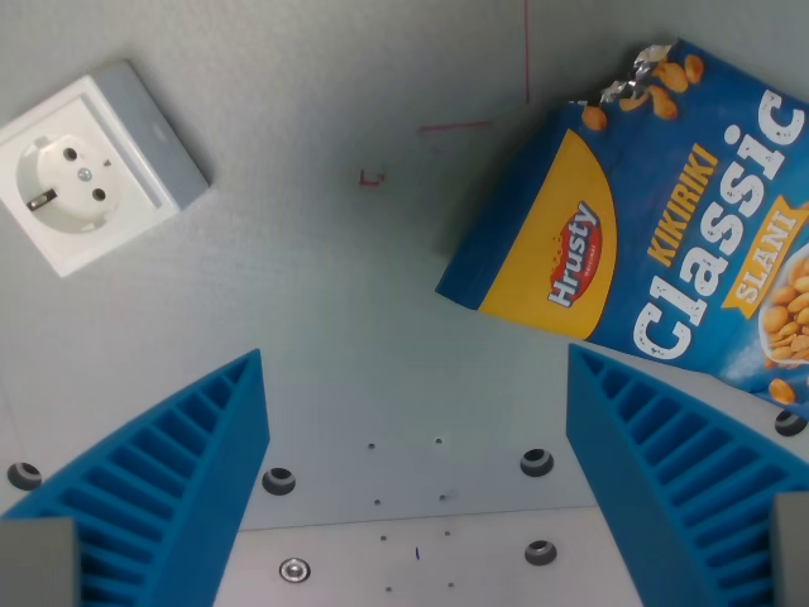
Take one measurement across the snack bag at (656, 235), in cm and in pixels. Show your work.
Real size ≈ 13.6 cm
Edge pixels: (621, 350), (713, 57)
Size in the image = √((713 − 621)² + (350 − 57)²) = 307 px
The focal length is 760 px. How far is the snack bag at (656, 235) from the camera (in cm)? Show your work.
Depth = focal length × real size ÷ size in the image = 760 × 13.6 ÷ 307 = 33.7 cm
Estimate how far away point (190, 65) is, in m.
0.335
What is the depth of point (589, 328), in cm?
36.5
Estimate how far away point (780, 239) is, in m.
0.351
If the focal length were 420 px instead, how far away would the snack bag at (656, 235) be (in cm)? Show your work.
Depth = focal length × real size ÷ size in the image = 420 × 13.6 ÷ 307 = 18.6 cm
